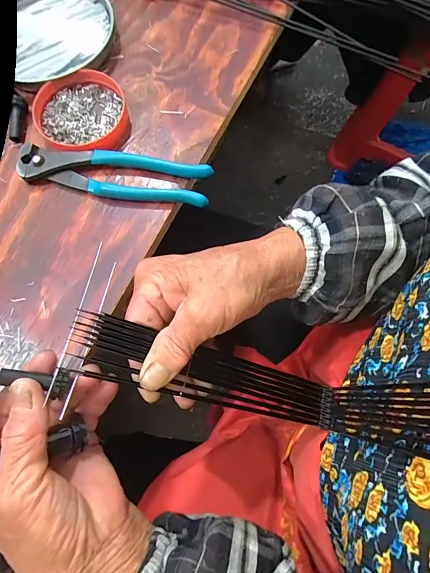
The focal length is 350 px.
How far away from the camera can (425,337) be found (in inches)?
7.95

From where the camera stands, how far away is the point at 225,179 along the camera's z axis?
44.52 inches

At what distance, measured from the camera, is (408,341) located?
0.21 meters

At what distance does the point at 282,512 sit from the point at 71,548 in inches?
10.55

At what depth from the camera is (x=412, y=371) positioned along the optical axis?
19.6 cm

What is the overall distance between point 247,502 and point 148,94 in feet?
1.43

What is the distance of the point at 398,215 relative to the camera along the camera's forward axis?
253 mm

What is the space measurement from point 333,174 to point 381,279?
105.7 centimetres

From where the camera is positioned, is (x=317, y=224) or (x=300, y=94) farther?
(x=300, y=94)

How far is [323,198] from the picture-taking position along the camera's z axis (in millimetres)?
248

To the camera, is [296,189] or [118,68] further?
[296,189]

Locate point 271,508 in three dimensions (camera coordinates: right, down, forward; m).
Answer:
(0.060, 0.239, 0.379)

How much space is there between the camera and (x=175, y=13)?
14.23 inches

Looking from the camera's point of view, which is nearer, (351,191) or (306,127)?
(351,191)

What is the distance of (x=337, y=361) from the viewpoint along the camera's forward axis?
33.3 cm

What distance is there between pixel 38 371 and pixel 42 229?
136mm

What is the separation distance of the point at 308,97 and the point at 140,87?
1.14 meters

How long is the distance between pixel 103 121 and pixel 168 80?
0.08 m

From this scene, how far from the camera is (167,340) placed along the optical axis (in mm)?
215

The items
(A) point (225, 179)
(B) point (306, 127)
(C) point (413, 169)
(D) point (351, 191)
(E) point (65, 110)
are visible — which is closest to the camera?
(D) point (351, 191)

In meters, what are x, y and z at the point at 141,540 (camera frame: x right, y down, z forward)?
(-0.044, 0.153, 0.212)

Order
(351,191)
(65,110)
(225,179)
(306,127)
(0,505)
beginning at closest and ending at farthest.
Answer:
1. (0,505)
2. (351,191)
3. (65,110)
4. (225,179)
5. (306,127)

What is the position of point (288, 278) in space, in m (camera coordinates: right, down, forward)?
(0.052, -0.006, 0.246)
